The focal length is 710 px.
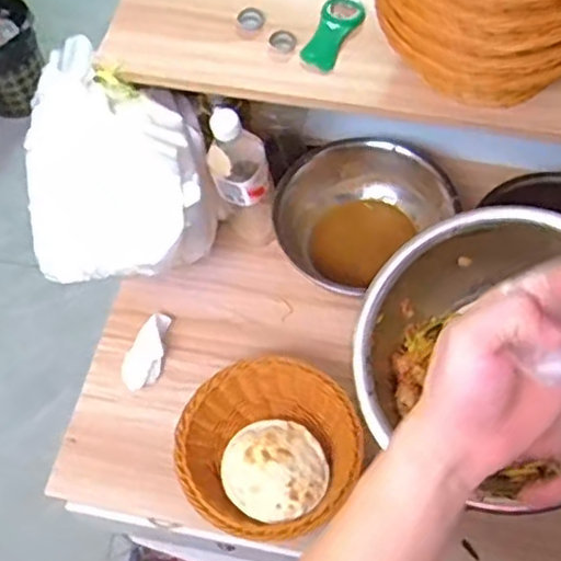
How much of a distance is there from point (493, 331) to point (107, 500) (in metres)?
0.578

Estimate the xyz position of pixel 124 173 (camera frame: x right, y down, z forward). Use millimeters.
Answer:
(-169, -115, 786)

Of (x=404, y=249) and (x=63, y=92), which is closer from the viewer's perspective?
(x=404, y=249)

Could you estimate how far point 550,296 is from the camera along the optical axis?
0.356m

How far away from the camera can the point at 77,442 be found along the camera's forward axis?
82.5cm

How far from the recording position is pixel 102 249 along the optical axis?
0.791 m

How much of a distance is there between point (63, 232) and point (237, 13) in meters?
0.304

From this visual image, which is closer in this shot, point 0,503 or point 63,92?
point 63,92

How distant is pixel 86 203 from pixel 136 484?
320 mm

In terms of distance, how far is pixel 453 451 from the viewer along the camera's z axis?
1.202 ft

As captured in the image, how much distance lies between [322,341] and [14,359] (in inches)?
38.45

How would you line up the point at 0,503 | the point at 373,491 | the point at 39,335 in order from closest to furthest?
the point at 373,491 → the point at 0,503 → the point at 39,335

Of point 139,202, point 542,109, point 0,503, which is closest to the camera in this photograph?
point 542,109

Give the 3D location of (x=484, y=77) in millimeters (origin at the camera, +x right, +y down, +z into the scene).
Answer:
(182, -180, 638)

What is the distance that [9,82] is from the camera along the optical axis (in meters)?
1.861

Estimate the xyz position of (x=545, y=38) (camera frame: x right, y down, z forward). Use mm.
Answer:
(220, -200, 595)

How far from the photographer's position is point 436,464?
36.9 cm

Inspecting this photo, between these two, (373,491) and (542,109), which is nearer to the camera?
(373,491)

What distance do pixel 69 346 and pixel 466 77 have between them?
1.214 m

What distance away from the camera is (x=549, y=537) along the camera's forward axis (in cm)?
73.6

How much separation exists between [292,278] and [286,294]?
0.021m

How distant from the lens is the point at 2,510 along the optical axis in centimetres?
146.9

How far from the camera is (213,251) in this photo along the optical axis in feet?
3.056
